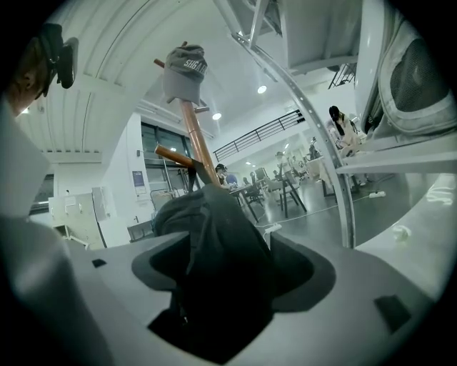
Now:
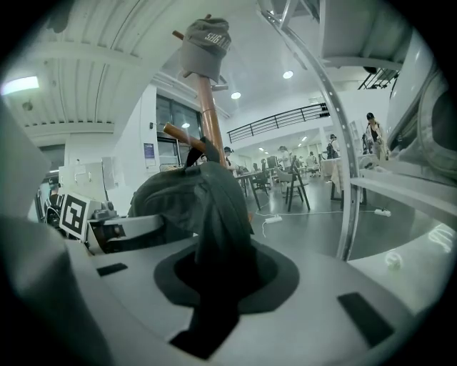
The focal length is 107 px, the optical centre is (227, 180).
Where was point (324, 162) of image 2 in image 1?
[310, 163]
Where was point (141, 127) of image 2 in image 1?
[128, 155]
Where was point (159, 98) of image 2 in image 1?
[144, 125]
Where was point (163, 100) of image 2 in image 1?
[147, 127]
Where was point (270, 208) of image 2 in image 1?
[268, 218]
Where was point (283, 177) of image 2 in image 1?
[274, 186]
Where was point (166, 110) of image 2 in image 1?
[151, 137]
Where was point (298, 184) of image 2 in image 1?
[290, 189]
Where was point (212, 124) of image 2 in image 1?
[200, 144]
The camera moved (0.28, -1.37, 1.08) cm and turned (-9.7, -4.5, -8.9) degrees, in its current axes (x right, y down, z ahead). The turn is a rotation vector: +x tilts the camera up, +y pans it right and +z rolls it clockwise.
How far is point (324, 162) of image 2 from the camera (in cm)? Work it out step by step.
Match in image 1: (310, 163)
Lens distortion: too large to triangulate
Depth ~ 140.9 cm
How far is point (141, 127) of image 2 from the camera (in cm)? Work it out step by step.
Match in image 1: (128, 155)
Lens distortion: too large to triangulate
Depth ~ 244.6 cm
